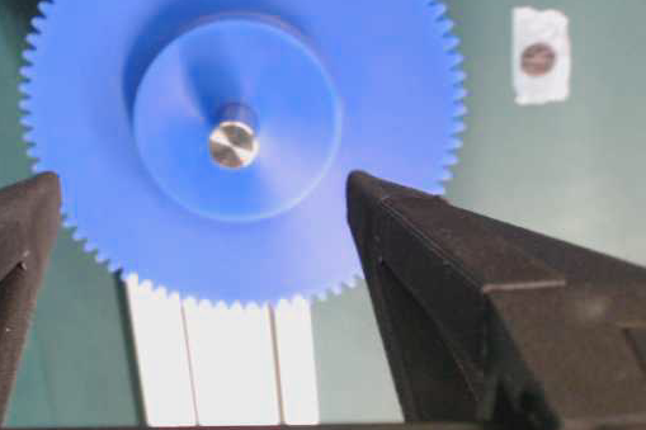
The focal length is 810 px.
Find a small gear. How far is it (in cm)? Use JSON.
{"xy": [244, 94], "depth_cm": 21.4}
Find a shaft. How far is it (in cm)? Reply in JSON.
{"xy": [232, 141], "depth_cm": 19.9}
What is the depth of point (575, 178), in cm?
27.6
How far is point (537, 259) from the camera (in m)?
0.104
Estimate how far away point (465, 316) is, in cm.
9.8
